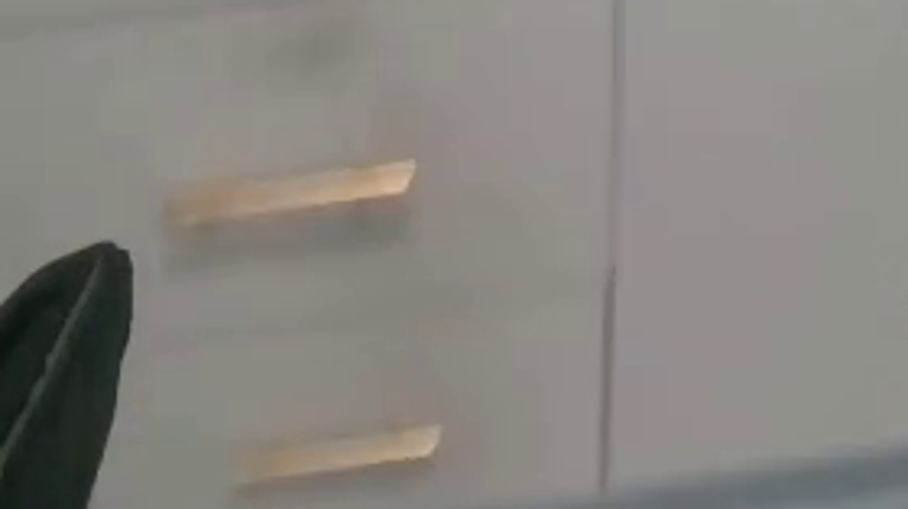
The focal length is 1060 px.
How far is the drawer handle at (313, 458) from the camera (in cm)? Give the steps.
Actual size ≈ 15.6 cm
Opposite edges: (242, 469), (438, 440)
Size in the image = √((438 − 242)² + (469 − 440)²) = 198 px
Distance = focal length × actual size ÷ size in the image = 1060 × 15.6 ÷ 198 = 83.5 cm
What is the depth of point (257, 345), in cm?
75.3
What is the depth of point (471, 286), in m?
0.753
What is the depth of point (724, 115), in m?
0.698
